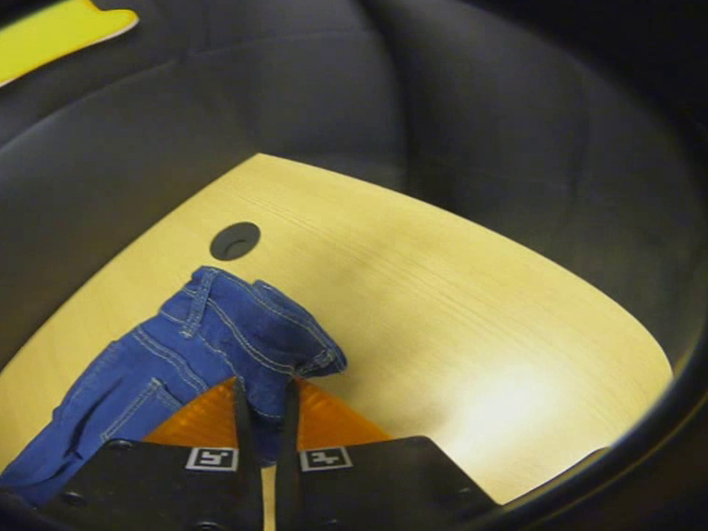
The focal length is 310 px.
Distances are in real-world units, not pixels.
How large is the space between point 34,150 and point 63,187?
0.224ft

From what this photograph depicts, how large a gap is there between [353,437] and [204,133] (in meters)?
0.403

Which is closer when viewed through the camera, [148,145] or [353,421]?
[353,421]

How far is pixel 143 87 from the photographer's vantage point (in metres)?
0.214

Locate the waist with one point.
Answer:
(261, 338)

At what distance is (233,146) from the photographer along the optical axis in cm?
37.2

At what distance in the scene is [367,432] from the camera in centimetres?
8.9

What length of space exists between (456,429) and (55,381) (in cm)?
44.3

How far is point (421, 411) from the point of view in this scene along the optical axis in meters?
0.183

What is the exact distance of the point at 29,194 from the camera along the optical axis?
16.5 cm

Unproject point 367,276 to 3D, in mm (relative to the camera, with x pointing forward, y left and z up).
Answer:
(255, -12, -11)

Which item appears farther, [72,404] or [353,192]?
[353,192]

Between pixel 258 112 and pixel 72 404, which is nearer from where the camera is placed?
pixel 72 404

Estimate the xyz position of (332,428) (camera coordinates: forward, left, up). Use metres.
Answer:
(0.091, 0.003, -0.064)

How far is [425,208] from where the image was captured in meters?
0.298

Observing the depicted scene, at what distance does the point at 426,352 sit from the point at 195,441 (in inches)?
6.82

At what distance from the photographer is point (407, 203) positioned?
305 millimetres

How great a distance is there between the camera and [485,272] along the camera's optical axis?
0.244 metres
